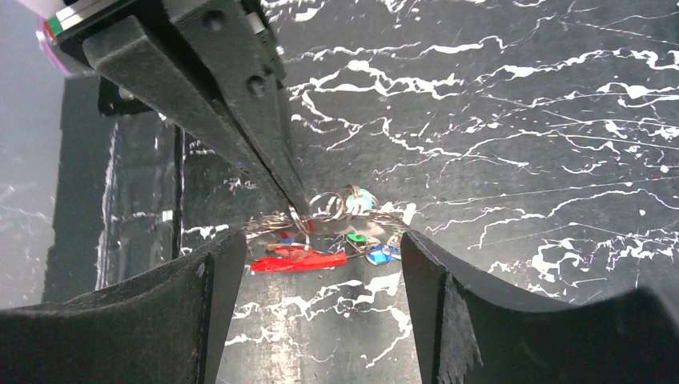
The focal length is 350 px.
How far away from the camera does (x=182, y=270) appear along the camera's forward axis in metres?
0.094

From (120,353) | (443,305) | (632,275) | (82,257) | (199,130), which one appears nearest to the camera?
(120,353)

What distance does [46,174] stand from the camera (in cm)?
34.6

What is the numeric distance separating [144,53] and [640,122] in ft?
1.333

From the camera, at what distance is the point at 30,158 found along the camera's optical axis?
0.352 metres

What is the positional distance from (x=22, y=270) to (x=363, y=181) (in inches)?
12.93

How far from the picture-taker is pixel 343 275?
0.301 meters

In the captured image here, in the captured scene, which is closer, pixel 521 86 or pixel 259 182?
pixel 259 182

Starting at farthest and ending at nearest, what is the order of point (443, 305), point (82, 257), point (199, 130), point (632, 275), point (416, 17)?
1. point (416, 17)
2. point (82, 257)
3. point (632, 275)
4. point (199, 130)
5. point (443, 305)

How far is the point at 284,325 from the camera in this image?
0.961 feet

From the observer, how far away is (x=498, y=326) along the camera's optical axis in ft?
0.199

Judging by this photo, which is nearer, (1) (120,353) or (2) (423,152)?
(1) (120,353)

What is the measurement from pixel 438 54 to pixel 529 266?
0.736ft

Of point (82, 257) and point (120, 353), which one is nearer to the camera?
point (120, 353)

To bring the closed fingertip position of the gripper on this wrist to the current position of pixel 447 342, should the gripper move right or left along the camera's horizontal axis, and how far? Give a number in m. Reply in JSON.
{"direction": "right", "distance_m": 0.035}

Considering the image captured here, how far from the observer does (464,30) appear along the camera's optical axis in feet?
1.191

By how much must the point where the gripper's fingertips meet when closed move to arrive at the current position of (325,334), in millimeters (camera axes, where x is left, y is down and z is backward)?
(4, 99, -140)

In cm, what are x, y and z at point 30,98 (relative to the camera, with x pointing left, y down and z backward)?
(33.7, -10.6, -37.3)

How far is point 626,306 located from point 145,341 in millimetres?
80

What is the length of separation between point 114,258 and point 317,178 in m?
0.202

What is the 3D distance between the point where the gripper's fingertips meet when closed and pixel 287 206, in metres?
0.049

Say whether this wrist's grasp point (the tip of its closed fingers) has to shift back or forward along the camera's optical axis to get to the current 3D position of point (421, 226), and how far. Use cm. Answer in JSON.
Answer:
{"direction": "forward", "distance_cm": 16.0}

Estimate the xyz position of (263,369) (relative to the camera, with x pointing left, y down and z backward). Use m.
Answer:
(0.064, 0.143, -0.285)

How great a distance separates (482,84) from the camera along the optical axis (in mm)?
344

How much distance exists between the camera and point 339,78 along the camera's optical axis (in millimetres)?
356

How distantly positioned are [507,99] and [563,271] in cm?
16.7

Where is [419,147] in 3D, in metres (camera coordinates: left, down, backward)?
(-0.075, -0.046, -0.330)
